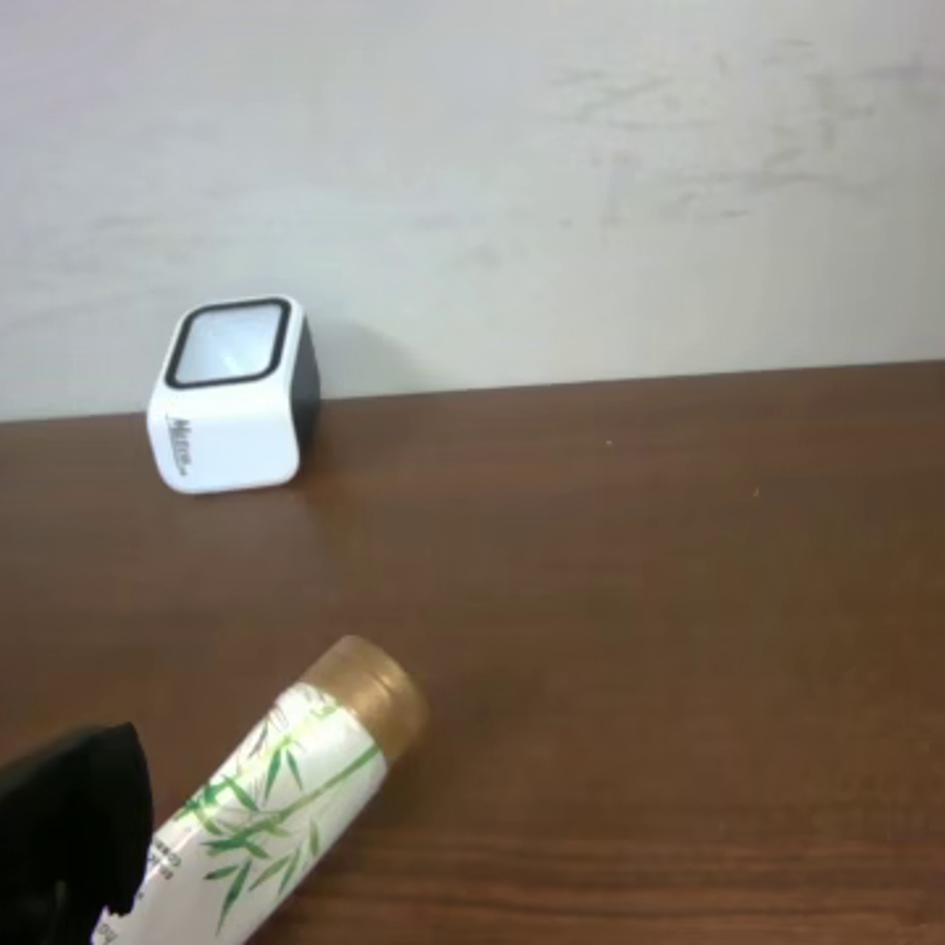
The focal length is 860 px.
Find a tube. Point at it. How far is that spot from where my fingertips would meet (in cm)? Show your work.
Where the fingertips would meet: at (542, 783), depth ≈ 9.5 cm
Tube: at (255, 825), depth ≈ 26.4 cm
Forward = object depth − fingertip depth = 26.4 − 9.5 = 16.9 cm
Right of the fingertips ≈ -8.9 cm
Down from the fingertips ≈ 7.6 cm
Distance = √(forward² + right² + down²) = √(16.9² + (-8.9)² + 7.6²) = 20.6 cm
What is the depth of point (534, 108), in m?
0.547
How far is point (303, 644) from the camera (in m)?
0.399
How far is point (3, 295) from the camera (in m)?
0.635
